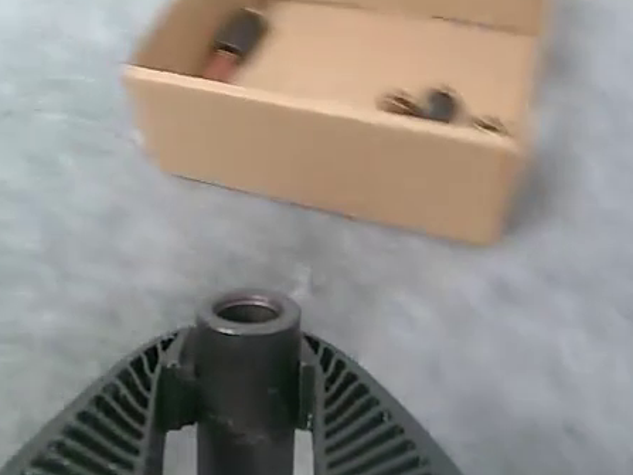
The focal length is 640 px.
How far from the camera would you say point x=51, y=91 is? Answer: 40.3 centimetres
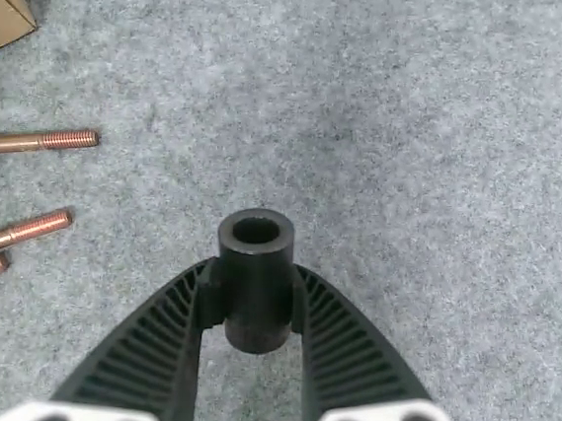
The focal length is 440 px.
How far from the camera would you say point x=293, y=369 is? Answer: 23.5 centimetres
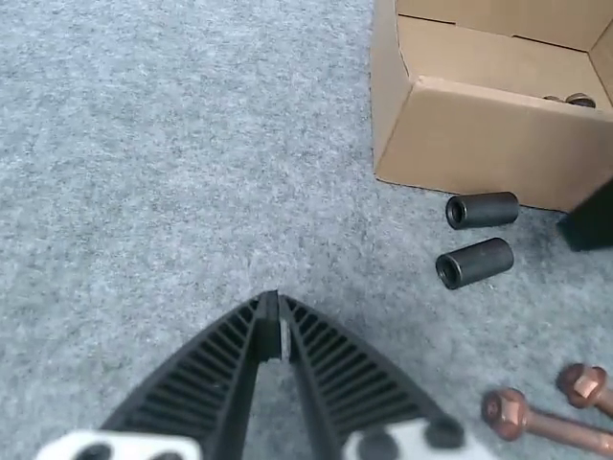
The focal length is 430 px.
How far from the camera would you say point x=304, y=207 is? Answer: 22.9 centimetres
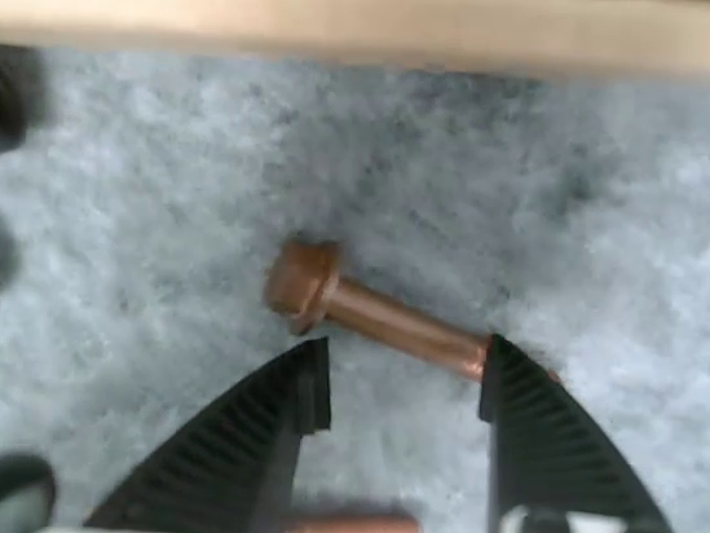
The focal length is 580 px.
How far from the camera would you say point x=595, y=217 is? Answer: 13.3 centimetres
